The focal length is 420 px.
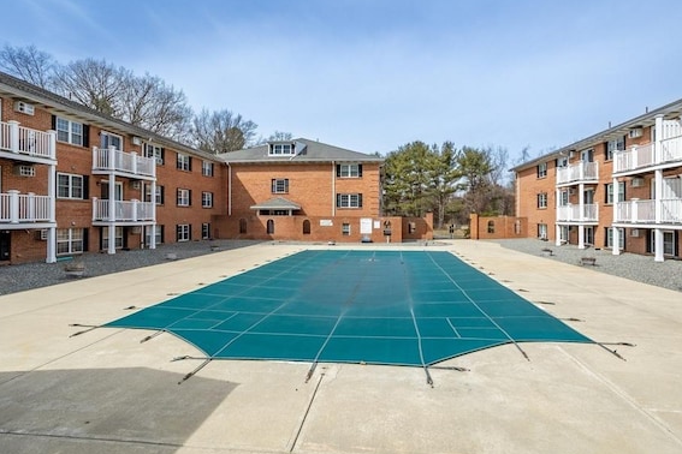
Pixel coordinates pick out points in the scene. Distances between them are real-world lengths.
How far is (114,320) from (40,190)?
41.8ft

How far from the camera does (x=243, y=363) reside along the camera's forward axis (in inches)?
210

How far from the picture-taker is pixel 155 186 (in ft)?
84.1

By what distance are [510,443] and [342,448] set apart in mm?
1385

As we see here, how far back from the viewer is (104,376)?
16.1ft

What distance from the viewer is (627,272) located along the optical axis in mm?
14235

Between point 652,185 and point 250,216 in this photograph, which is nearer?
point 652,185

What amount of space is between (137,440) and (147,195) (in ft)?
77.9

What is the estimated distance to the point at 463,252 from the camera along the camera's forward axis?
22.3m

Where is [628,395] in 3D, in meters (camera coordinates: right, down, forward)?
(3.04, 1.79, 4.44)

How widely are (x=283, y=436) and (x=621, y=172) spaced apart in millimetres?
22660

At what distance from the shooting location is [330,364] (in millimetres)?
5319

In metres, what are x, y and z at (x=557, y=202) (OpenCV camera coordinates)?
(14.84, -1.70, 28.70)

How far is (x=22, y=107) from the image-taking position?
50.9ft

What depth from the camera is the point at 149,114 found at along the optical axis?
138 ft

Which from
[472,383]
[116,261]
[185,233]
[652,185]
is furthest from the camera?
[185,233]

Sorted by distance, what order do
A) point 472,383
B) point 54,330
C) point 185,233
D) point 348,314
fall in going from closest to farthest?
point 472,383 → point 54,330 → point 348,314 → point 185,233

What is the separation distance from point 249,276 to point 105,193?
12746mm

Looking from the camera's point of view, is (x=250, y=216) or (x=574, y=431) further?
(x=250, y=216)

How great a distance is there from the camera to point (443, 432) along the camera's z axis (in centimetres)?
362

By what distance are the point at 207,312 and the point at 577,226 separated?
88.0ft

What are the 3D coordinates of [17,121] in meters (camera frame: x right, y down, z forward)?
(-11.73, -3.82, 14.94)

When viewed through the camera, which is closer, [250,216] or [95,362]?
[95,362]
